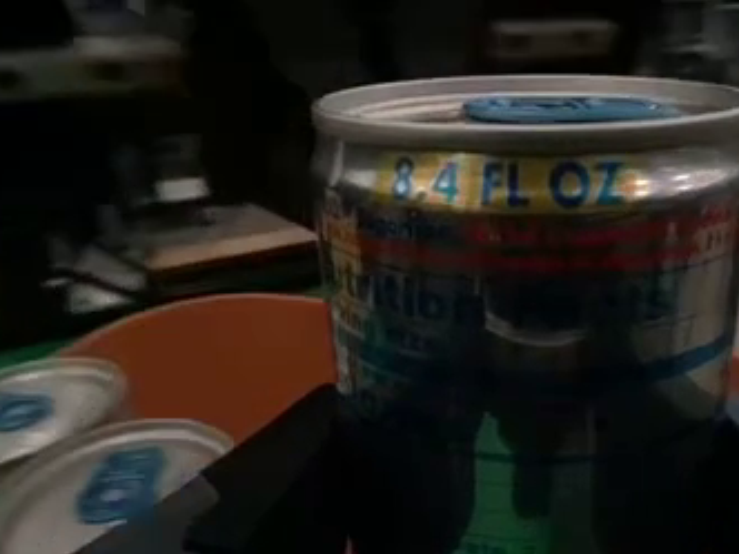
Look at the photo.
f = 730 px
- Hey, is the white-and-blue can at pixel x=530, y=365 within 8.3 cm of your fingertips right now? True or false?
- True.
